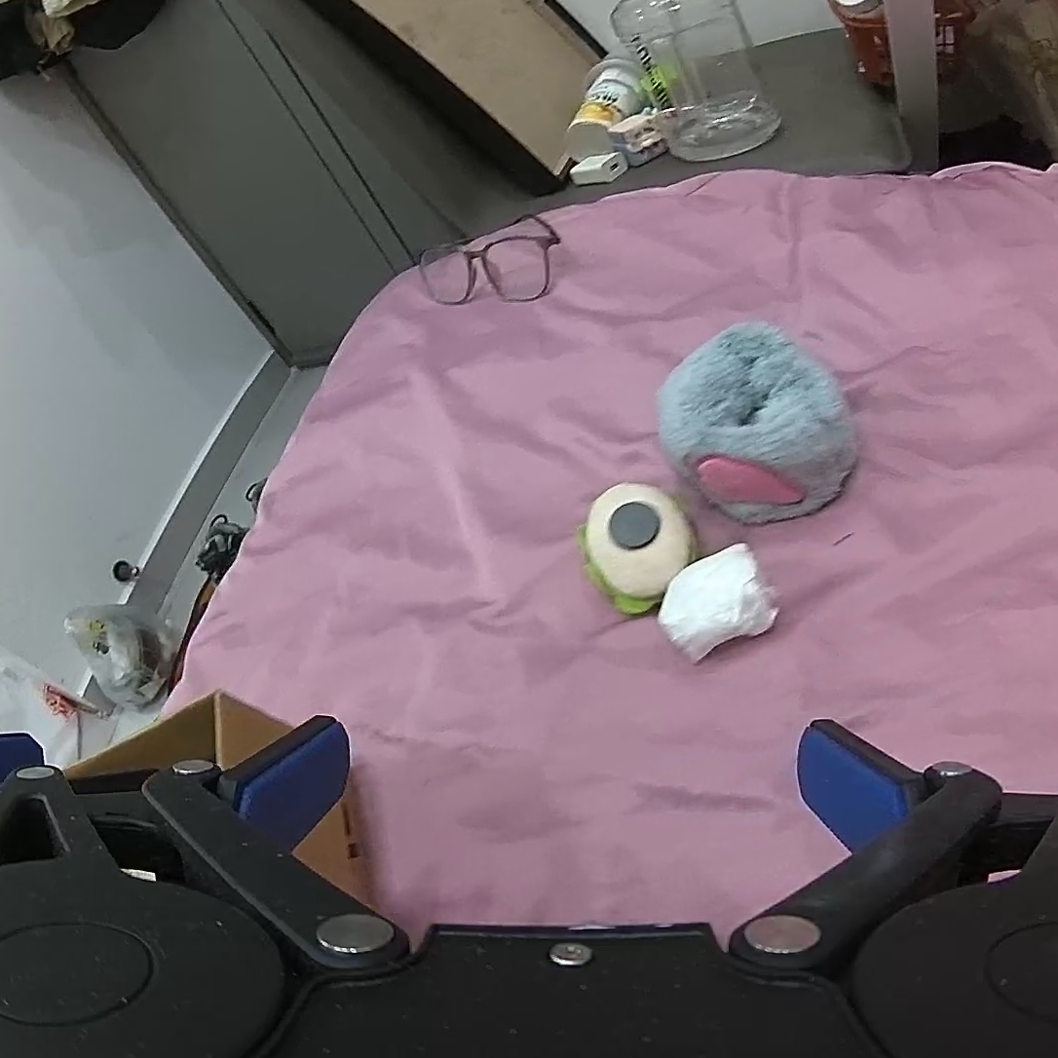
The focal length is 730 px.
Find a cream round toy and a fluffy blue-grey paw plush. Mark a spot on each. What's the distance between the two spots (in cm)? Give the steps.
Cream round toy: pixel (638, 542), depth: about 33.4 cm
Fluffy blue-grey paw plush: pixel (752, 414), depth: about 32.0 cm
Difference in the image plane: about 7.7 cm
Depth difference = 33.4 - 32.0 = 1.4 cm
Straight-line distance = sqrt(difference in the image plane^2 + depth difference^2) = sqrt(7.7^2 + 1.4^2) = 7.8 cm
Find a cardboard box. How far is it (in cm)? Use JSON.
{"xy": [221, 731], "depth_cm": 27.2}
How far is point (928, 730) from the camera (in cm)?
24.4
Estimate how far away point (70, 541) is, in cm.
115.8
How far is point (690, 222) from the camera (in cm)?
48.5
